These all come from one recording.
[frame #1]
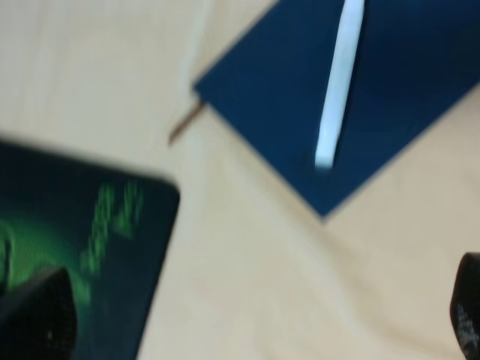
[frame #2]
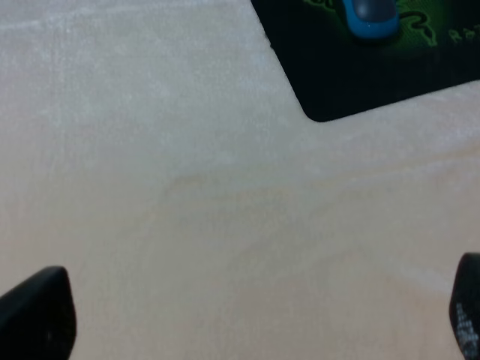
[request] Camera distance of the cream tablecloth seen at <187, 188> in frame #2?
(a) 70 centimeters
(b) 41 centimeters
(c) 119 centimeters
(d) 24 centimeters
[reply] (b)
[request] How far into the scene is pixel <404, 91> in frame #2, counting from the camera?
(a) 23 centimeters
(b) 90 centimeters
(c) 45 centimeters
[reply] (c)
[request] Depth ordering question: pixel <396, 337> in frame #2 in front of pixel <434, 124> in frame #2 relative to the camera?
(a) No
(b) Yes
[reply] (b)
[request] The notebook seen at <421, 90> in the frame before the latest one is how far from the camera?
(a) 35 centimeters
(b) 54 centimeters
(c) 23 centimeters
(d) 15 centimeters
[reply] (a)
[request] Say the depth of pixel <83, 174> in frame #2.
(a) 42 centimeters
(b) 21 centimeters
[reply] (a)
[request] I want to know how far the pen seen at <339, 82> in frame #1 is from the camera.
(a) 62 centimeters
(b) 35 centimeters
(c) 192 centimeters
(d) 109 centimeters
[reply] (b)
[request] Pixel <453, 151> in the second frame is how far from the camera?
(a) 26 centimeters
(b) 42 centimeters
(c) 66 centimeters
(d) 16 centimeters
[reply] (b)
